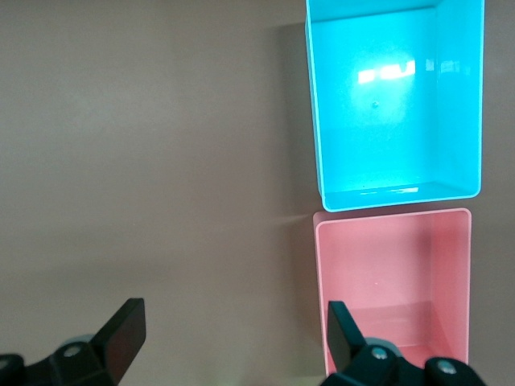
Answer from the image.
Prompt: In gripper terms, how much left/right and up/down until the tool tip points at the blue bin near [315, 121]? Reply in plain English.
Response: Needs 10.0 cm to the right and 13.4 cm up to point at the blue bin near [315, 121].

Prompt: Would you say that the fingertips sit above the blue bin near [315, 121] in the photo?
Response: No.

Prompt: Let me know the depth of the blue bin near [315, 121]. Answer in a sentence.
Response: It's 47.5 cm away.

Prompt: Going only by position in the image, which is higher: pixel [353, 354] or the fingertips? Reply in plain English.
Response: In the image, the fingertips appear higher than pixel [353, 354].

